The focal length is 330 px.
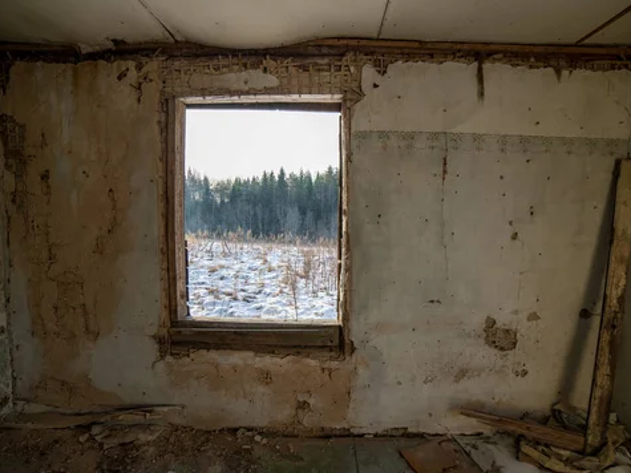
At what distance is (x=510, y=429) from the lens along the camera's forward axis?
6.56ft

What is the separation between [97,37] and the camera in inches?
80.6

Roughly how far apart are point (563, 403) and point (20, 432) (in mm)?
3522

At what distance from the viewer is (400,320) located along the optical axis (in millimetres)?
2084

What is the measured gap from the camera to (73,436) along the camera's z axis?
2.14 meters

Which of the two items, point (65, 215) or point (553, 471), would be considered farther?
point (65, 215)

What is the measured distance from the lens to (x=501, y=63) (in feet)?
6.62

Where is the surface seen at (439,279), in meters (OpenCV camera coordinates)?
(0.79, 0.28, 2.07)

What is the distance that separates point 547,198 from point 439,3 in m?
1.30

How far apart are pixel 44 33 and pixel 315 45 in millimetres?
1579

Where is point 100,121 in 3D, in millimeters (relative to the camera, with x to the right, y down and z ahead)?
(-1354, -723, 2177)

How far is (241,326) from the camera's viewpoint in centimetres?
221

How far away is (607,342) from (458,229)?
1105 mm

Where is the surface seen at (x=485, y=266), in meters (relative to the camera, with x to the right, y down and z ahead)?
(1.08, 0.19, 2.05)

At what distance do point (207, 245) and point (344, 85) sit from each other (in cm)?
148

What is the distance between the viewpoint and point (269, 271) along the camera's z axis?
250 centimetres

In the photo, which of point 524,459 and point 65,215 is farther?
point 65,215

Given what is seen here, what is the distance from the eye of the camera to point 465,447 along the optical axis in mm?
1990

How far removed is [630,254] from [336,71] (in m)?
2.14

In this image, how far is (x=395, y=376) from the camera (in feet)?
6.90
